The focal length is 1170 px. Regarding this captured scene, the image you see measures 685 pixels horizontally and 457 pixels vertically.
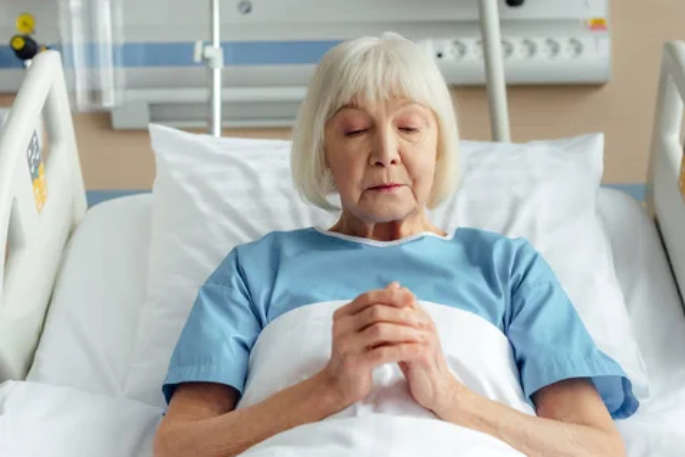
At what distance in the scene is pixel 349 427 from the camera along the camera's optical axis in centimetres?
141

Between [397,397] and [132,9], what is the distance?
6.67 feet

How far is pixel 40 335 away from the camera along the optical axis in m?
2.12

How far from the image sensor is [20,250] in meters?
2.08

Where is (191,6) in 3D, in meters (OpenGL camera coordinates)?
(-0.42, 0.62, -3.26)

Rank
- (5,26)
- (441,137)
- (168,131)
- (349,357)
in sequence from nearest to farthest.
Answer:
(349,357) → (441,137) → (168,131) → (5,26)

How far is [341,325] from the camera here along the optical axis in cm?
148

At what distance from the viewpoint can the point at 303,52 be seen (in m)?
3.26

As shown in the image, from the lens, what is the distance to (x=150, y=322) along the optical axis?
207cm

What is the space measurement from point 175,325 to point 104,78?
104cm

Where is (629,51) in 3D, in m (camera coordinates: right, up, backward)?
(0.81, 0.50, -3.30)

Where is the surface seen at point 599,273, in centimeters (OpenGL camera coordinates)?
(46, -8, -208)

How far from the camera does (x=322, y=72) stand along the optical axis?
6.03 ft

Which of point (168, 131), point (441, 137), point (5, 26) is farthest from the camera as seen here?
point (5, 26)

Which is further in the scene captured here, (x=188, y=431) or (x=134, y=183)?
(x=134, y=183)

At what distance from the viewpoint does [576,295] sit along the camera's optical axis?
6.65 ft

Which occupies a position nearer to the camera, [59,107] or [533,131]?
[59,107]

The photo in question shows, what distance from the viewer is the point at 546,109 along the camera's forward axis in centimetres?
331

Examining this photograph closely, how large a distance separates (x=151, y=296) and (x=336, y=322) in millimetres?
707

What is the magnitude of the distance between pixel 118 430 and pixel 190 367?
0.74ft

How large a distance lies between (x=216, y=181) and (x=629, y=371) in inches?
33.1

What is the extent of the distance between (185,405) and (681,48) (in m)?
1.22

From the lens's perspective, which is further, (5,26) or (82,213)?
(5,26)
